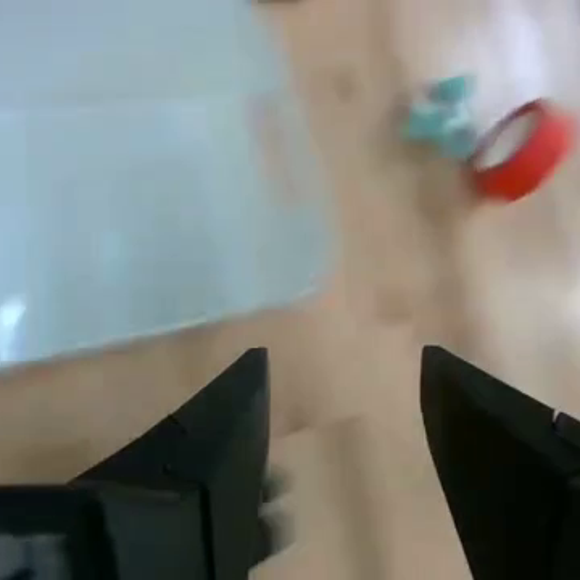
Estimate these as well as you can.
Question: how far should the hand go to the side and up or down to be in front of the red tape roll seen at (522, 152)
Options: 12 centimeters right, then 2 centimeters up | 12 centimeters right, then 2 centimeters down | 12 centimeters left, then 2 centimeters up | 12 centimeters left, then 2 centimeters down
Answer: 12 centimeters right, then 2 centimeters up

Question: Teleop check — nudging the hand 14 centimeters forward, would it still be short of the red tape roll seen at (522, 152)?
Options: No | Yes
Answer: Yes

